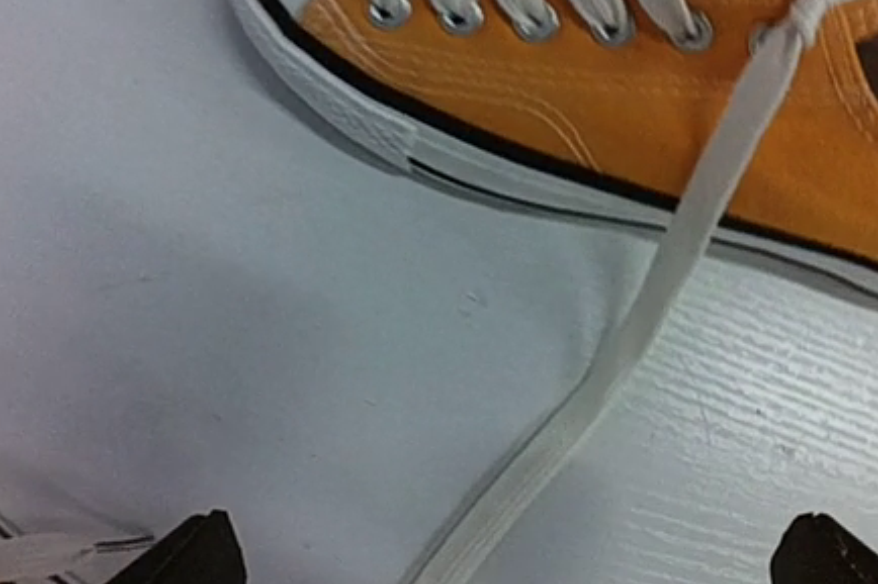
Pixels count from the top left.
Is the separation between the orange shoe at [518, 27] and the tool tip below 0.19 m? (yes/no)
yes

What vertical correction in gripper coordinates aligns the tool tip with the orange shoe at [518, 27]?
0.060 m up

